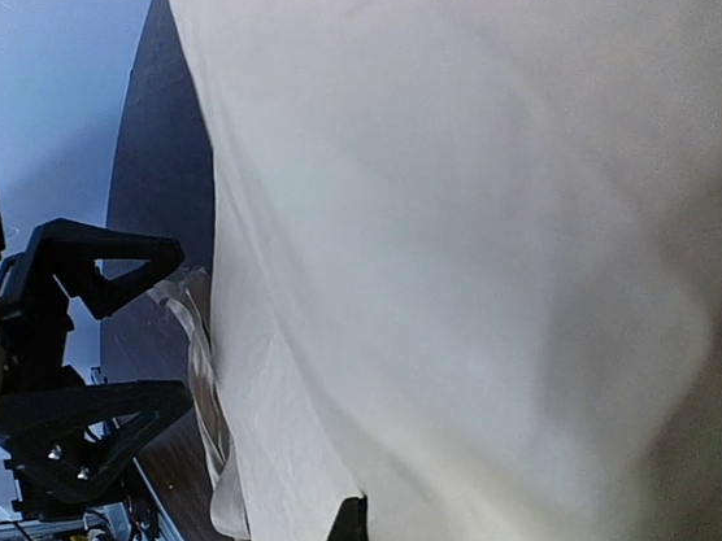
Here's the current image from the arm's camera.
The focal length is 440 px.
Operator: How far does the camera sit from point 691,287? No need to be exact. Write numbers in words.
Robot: eight centimetres
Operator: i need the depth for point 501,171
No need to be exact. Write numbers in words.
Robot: eleven centimetres
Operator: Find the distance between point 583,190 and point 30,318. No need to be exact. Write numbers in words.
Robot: twenty-three centimetres
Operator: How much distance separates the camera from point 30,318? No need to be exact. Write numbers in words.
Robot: seventeen centimetres
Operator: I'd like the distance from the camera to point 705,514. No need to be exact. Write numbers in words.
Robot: seven centimetres
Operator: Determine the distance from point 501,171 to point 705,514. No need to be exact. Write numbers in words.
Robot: ten centimetres
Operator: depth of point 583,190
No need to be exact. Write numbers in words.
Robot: ten centimetres
